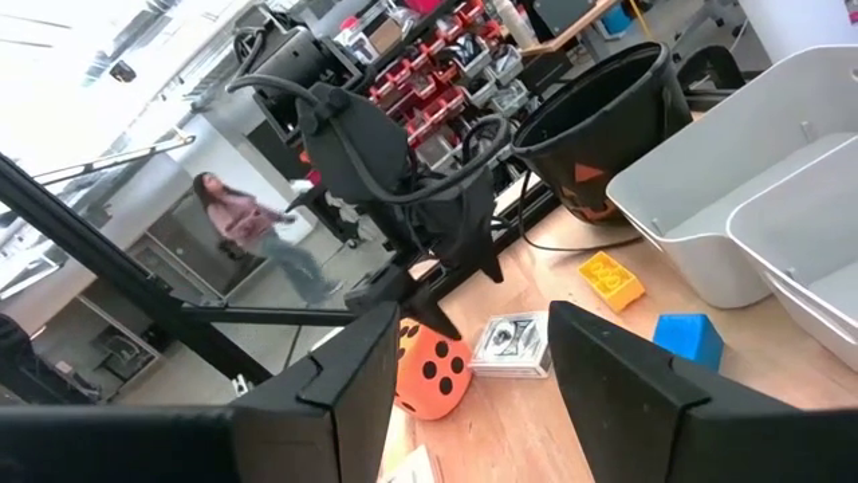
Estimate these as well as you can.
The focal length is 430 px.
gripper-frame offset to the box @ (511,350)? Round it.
Right 7 cm, down 19 cm, forward 26 cm
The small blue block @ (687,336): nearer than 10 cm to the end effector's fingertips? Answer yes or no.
No
